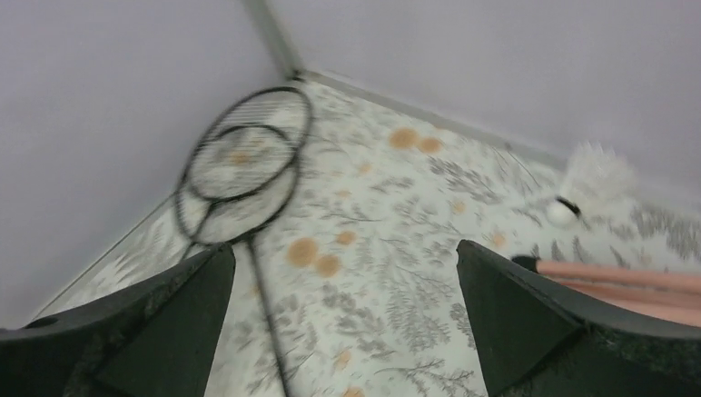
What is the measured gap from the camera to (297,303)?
0.428 metres

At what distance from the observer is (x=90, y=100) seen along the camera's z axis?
21.46 inches

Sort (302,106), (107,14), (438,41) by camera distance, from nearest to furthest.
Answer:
(438,41) → (107,14) → (302,106)

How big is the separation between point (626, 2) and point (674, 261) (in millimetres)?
220

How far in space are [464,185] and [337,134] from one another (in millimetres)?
210

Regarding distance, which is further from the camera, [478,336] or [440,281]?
[440,281]

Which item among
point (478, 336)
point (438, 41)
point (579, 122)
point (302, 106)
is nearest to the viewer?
point (478, 336)

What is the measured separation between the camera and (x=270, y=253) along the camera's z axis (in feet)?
1.578

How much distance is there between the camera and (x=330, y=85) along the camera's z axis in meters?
0.661

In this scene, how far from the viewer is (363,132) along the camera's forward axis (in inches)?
22.22

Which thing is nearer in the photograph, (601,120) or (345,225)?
(601,120)

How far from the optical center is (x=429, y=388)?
0.338 meters

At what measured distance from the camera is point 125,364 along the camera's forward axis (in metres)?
0.077

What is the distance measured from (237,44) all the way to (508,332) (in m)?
0.672

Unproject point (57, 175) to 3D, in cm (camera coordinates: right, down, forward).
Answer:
(-42.2, -3.3, 55.6)

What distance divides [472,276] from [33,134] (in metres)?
0.615

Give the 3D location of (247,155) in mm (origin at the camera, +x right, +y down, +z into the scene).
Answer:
(-159, -66, 606)

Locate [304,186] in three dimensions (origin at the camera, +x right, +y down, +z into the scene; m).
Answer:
(-0.062, -0.016, 0.534)

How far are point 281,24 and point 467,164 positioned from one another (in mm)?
410

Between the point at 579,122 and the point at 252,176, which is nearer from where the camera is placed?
the point at 579,122

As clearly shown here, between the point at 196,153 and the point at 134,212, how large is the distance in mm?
147

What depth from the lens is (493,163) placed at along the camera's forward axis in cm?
46.2

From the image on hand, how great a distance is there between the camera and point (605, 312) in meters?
0.080
